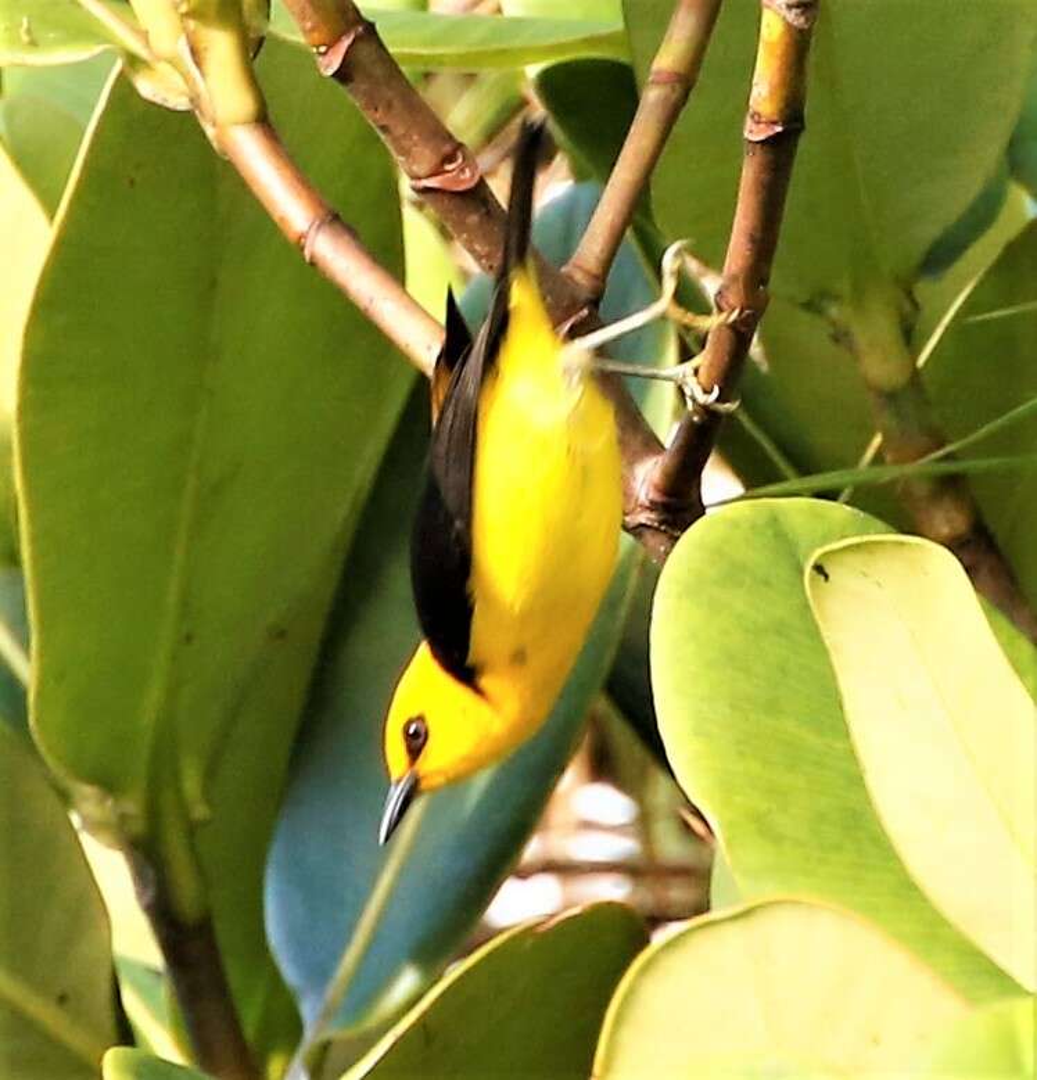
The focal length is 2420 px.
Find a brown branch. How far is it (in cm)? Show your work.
Location: (330, 240)
Opposite edges: (228, 129), (433, 362)
Size in pixels = √((433 - 228)² + (362 - 129)²) = 310 px
Physical size ≈ 5.2 cm
Distance = focal length · physical size / size in pixels = 2420 · 5.2 / 310 = 40.6 cm
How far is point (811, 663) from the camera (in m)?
0.353
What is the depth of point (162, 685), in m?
0.430
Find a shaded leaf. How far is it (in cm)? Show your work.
Location: (351, 810)
Opposite edges: (362, 1026), (423, 388)
Size in pixels = √((423 - 362)² + (1026 - 388)²) = 641 px
Physical size ≈ 12.5 cm
Distance = focal length · physical size / size in pixels = 2420 · 12.5 / 641 = 47.2 cm
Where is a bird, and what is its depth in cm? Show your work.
Location: (501, 531)
Opposite edges: (384, 842), (539, 126)
Size in pixels = √((539 - 384)² + (842 - 126)²) = 733 px
Physical size ≈ 15.1 cm
Distance = focal length · physical size / size in pixels = 2420 · 15.1 / 733 = 49.9 cm
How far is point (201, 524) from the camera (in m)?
0.426
